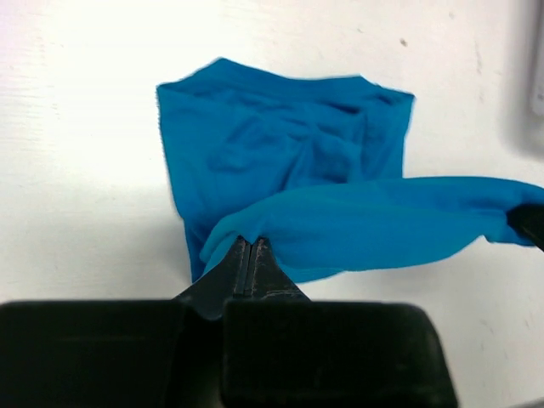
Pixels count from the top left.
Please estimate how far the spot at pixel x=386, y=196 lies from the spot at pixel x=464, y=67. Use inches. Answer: 11.7 in
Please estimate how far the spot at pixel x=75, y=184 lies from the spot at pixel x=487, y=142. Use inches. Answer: 18.0 in
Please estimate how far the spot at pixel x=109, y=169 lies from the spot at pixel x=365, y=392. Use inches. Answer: 11.6 in
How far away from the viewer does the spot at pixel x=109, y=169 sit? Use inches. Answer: 11.2 in
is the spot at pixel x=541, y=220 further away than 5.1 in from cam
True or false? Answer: True
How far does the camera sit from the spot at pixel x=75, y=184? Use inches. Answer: 10.9 in
